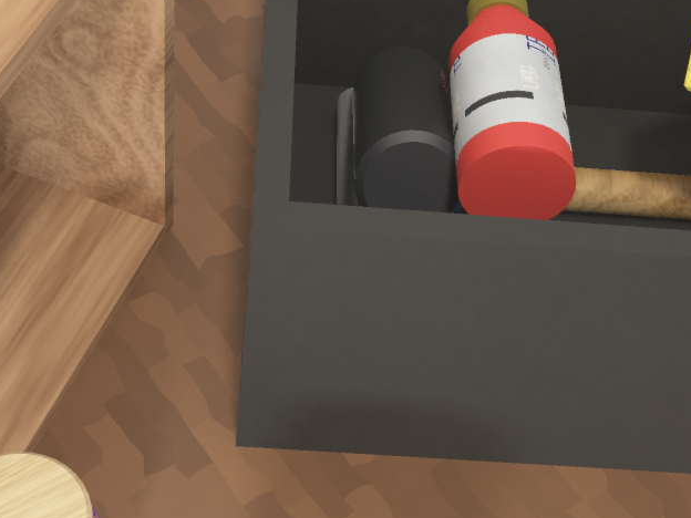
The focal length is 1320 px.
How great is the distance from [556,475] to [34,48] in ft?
1.086

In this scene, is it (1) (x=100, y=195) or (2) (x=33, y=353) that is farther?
(1) (x=100, y=195)

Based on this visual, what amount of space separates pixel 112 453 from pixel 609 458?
24.0cm

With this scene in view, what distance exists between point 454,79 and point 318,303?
136 mm

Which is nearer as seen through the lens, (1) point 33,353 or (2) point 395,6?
(1) point 33,353

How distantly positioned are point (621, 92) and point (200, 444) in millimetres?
340

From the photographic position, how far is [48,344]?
64.7cm

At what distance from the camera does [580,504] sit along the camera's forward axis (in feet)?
2.087

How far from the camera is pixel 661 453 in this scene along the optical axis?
0.637m

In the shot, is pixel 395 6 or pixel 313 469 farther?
pixel 395 6

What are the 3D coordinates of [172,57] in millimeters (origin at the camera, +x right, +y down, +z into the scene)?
(-81, -94, 614)

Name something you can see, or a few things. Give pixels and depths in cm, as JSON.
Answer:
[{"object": "bottle", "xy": [508, 112], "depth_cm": 56.7}, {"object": "can", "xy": [404, 134], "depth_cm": 59.9}]

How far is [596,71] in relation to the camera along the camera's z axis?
0.777m

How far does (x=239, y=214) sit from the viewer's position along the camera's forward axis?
0.724m

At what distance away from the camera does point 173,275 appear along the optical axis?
0.694m

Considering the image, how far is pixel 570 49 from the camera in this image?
763mm

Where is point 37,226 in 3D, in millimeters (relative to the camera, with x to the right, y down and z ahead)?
(-162, -17, 691)

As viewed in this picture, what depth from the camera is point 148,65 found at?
61.1 cm
